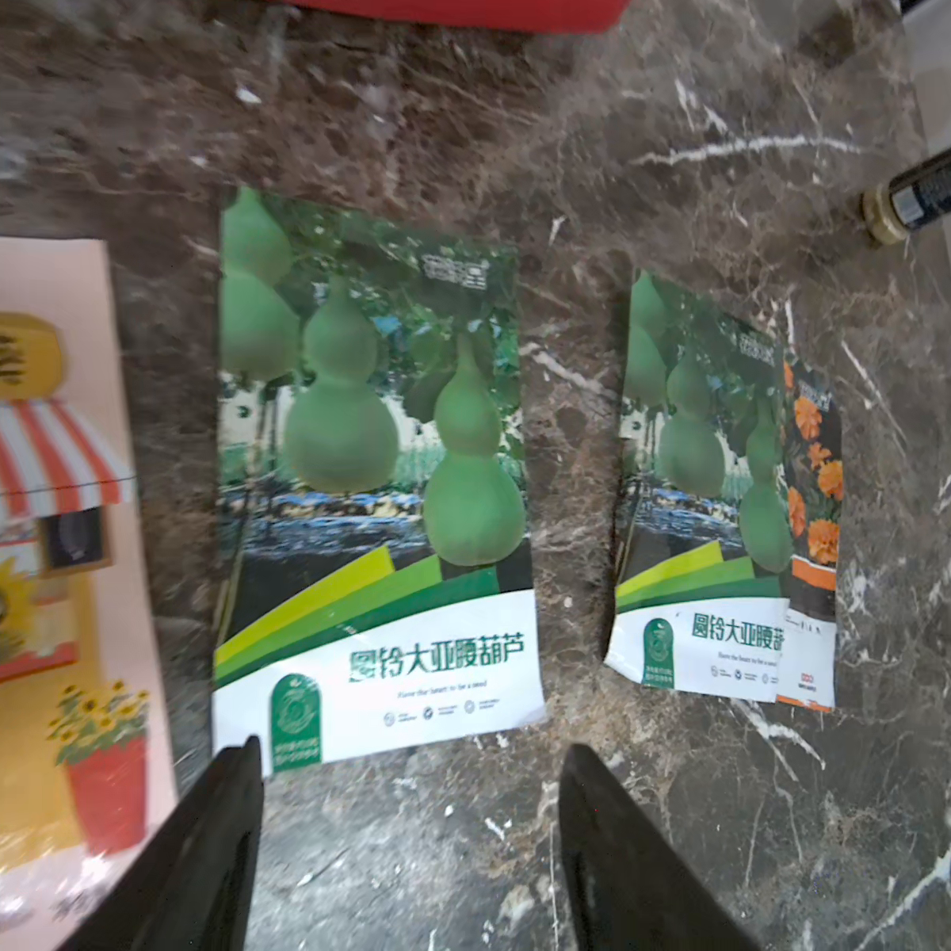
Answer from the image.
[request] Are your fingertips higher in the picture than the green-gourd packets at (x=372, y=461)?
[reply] no
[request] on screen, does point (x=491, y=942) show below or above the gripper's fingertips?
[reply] below
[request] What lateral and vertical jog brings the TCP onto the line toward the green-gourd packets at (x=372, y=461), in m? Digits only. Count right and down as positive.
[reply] -0.010, -0.008
